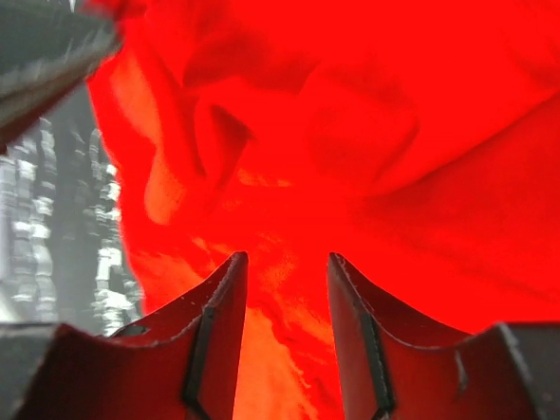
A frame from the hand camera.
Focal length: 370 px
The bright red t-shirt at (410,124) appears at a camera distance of 13.7cm.
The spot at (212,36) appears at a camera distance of 18.5cm.
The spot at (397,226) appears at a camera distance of 15.1cm.
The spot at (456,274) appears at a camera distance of 14.2cm.
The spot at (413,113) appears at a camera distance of 13.5cm.
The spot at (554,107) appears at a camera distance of 11.3cm.
